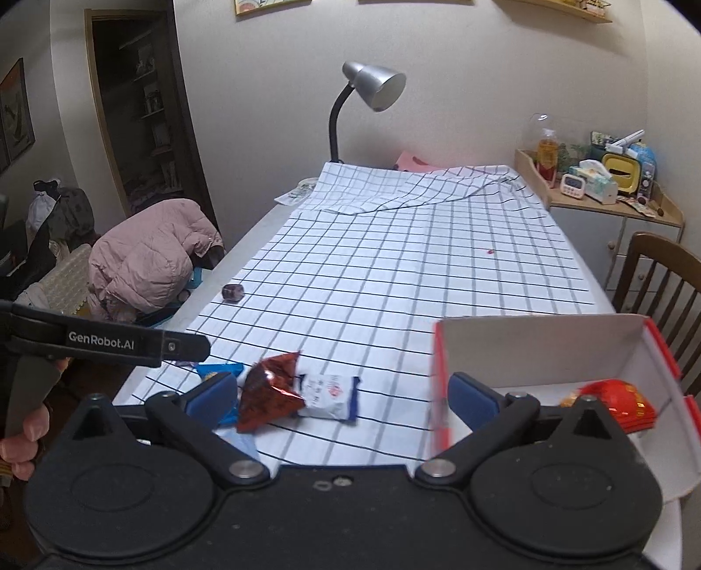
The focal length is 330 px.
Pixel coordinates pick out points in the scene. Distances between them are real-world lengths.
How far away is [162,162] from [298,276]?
10.528ft

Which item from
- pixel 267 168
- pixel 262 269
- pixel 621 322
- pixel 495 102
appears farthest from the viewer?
pixel 267 168

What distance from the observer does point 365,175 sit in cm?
97.4

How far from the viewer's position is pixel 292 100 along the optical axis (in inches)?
40.33

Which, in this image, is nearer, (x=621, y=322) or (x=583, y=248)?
(x=621, y=322)

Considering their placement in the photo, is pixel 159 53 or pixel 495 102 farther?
pixel 159 53

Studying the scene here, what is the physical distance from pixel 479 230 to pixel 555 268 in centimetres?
20.4

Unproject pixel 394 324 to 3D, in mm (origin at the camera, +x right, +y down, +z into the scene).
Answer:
(72, 37, 475)

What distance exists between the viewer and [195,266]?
1196 millimetres

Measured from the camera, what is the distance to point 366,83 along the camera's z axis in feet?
2.382

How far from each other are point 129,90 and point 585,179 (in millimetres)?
3786

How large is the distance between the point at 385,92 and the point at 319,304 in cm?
61.4

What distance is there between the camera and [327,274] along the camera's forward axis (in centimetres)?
60.0

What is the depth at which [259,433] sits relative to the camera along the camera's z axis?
34.9 cm

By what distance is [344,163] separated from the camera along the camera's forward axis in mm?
1050

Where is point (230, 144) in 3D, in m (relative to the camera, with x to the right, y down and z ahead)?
(-0.468, -0.632, 1.171)

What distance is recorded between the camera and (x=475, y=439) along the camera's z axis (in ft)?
0.220

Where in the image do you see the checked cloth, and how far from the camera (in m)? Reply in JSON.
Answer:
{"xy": [394, 272], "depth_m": 0.584}
